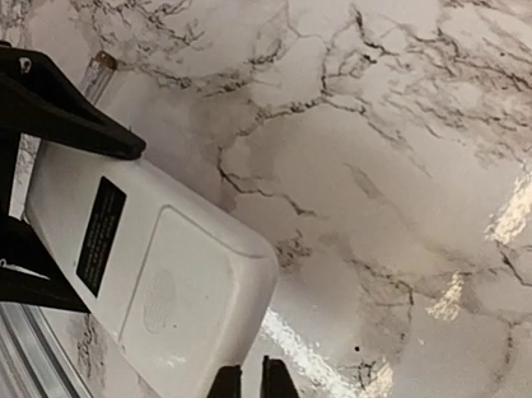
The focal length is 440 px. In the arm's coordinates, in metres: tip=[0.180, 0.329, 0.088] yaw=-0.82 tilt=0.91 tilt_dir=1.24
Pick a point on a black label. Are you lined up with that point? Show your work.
Black label: pixel (110, 204)
Where the gripper would land if lowered straight down: (349, 342)
Gap right in the image ≈ -0.050 m
Gap up in the image ≈ 0.048 m
Image right, in the arm's axes = (cos(yaw), sin(yaw)) = (cos(-0.82), sin(-0.82)) = (0.682, -0.731)
Image up, in the arm's axes = (-sin(yaw), cos(yaw)) = (0.731, 0.682)
Move = gap right × image right + gap up × image up = -0.050 × (0.682, -0.731) + 0.048 × (0.731, 0.682) = (0.001, 0.069) m
New position = tip + move = (0.180, 0.329) + (0.001, 0.069) = (0.181, 0.398) m
Distance to move = √(0.001² + 0.069²) = 0.069 m
Lined up (within 0.02 m)? 0.069 ≥ 0.02, so no
